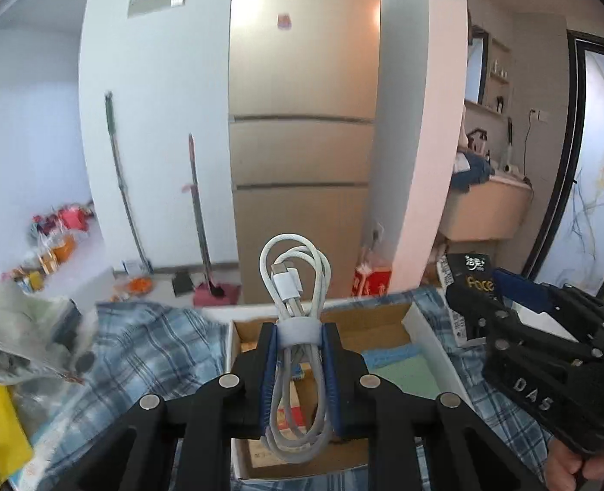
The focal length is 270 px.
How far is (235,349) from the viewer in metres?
0.266

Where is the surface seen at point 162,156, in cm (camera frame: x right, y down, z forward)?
(-73.8, -48.7, 121.9)

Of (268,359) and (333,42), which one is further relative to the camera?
(333,42)

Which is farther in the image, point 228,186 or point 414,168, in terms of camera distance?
point 228,186

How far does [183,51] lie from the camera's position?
0.962 metres

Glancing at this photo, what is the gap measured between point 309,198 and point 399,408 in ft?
3.071

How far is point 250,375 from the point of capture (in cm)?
7.9

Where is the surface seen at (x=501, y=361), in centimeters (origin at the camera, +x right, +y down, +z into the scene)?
(8.2, 4.6, 7.8)

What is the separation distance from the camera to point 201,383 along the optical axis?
0.823ft

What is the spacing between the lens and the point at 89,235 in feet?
6.473

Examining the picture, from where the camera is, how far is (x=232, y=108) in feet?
2.490

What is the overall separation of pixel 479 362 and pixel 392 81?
130.3 cm

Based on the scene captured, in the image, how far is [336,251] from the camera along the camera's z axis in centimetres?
111.9

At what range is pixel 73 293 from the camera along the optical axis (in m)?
1.315

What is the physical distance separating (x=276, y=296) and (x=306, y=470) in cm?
18.0

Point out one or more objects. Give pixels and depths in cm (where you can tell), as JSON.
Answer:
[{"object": "tissue pack", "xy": [474, 272], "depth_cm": 15.2}, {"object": "open cardboard box", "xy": [380, 315], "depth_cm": 33.1}, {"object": "tall beige fridge", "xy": [303, 142], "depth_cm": 86.2}, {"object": "coiled white charging cable", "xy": [296, 281]}, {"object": "blue plaid cloth", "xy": [139, 341], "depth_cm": 26.2}]

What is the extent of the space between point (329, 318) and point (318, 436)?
0.736 ft

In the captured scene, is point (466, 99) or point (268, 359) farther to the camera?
point (466, 99)
